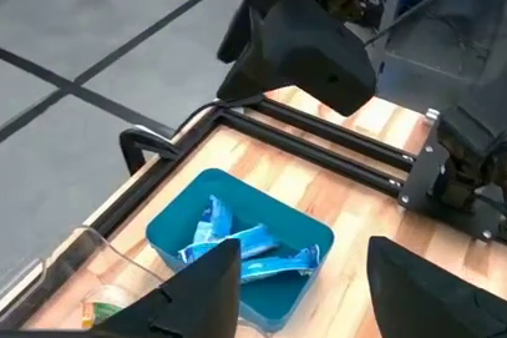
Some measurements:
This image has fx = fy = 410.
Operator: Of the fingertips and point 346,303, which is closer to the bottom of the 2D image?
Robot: point 346,303
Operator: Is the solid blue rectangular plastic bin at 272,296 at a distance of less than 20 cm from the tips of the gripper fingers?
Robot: no
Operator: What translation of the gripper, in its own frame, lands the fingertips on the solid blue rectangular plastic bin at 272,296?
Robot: 1.0 cm left, 22.1 cm down, 29.9 cm forward
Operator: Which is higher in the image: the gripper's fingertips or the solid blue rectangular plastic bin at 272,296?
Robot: the gripper's fingertips
